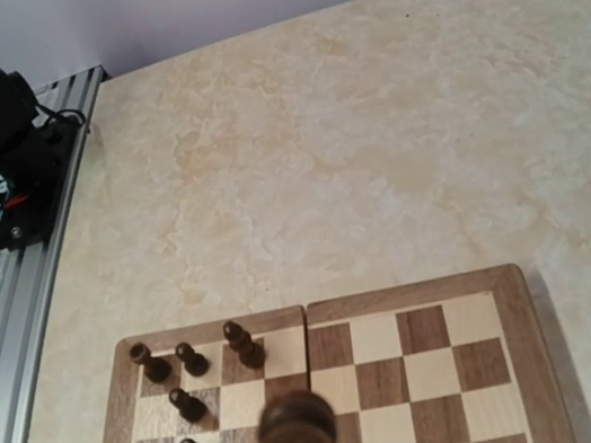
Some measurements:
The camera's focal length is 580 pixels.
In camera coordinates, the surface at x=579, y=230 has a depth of thirty-nine centimetres.
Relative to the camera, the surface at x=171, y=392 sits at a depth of thirty-four centimetres.
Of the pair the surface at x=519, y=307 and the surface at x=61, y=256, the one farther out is the surface at x=61, y=256.
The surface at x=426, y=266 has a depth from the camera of forty-one centimetres.
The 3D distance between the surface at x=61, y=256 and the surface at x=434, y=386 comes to thirty-seven centimetres.
